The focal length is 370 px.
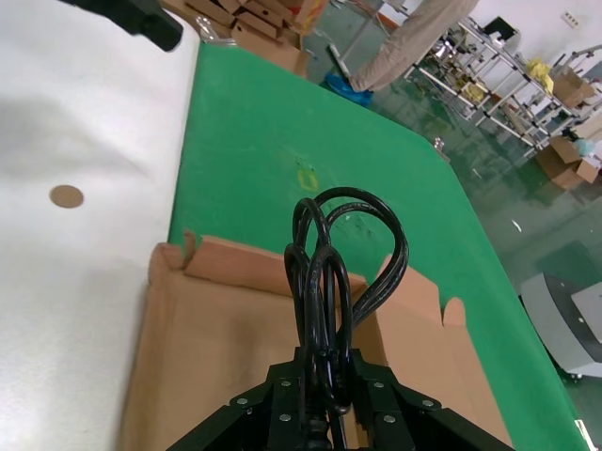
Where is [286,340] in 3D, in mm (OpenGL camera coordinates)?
(-16, -106, -347)

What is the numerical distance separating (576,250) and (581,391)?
1.85 m

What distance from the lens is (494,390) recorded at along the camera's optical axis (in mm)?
468

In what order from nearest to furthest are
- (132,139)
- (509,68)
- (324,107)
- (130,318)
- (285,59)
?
(130,318) → (132,139) → (324,107) → (285,59) → (509,68)

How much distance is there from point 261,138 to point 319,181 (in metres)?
0.10

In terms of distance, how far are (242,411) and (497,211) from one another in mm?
3418

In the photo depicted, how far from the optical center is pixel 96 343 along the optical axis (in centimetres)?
26.9

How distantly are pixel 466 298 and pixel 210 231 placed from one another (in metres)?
0.40

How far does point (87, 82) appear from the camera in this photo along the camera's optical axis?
422 millimetres

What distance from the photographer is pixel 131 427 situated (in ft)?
0.69

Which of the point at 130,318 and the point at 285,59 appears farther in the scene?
the point at 285,59

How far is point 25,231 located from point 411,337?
366 millimetres

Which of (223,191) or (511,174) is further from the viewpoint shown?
(511,174)

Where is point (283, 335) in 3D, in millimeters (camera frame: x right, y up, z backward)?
(-18, -102, -348)

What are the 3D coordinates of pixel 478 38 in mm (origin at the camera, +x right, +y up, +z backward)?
(1808, 1960, -3763)

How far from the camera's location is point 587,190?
202.67 inches

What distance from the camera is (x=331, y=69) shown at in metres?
2.98

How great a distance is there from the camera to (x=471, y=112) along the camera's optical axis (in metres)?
4.31

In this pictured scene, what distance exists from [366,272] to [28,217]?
0.36m

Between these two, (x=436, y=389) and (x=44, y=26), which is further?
(x=44, y=26)

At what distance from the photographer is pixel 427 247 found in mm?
587

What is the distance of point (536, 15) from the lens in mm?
4165

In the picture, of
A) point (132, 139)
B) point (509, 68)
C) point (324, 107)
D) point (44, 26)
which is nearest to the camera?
point (132, 139)
